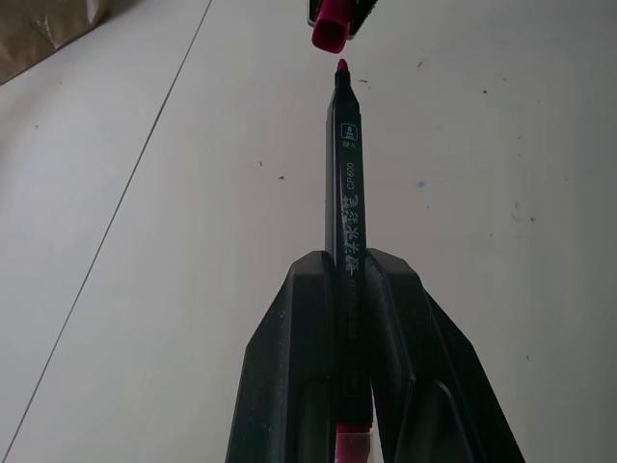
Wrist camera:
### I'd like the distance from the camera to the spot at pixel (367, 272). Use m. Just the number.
0.087

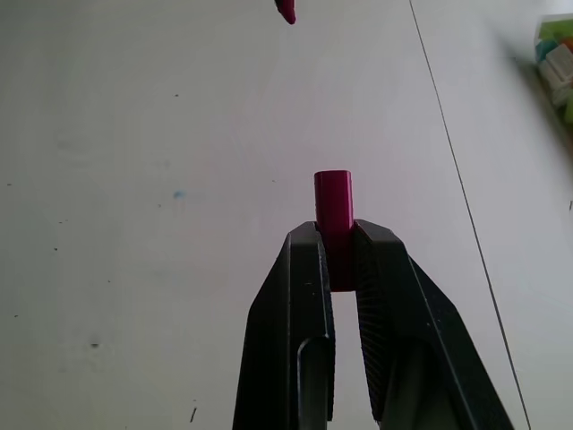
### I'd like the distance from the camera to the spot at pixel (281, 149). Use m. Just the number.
0.207

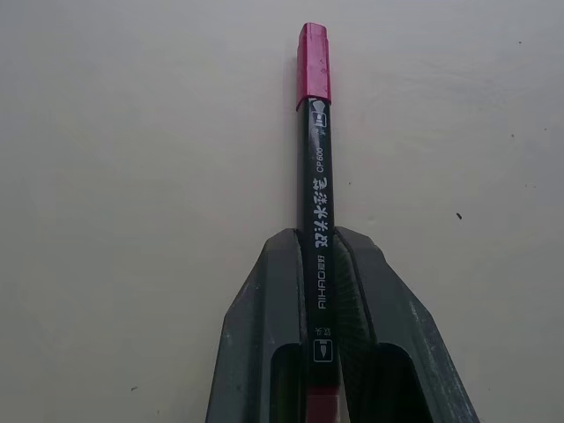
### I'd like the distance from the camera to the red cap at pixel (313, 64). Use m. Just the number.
0.118

